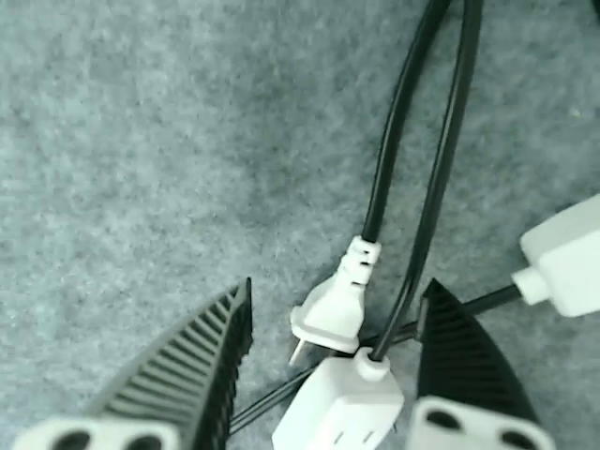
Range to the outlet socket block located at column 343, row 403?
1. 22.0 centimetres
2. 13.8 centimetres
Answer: 2
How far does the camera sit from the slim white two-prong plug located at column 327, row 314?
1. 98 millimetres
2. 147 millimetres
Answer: 2
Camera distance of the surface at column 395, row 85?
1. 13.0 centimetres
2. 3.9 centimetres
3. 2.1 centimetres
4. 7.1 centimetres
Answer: 1
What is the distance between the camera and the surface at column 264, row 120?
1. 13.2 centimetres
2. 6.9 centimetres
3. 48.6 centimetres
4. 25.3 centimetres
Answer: 1
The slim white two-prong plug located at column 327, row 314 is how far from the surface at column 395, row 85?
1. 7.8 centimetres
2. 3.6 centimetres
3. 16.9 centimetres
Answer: 1
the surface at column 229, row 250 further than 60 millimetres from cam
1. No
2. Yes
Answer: 2
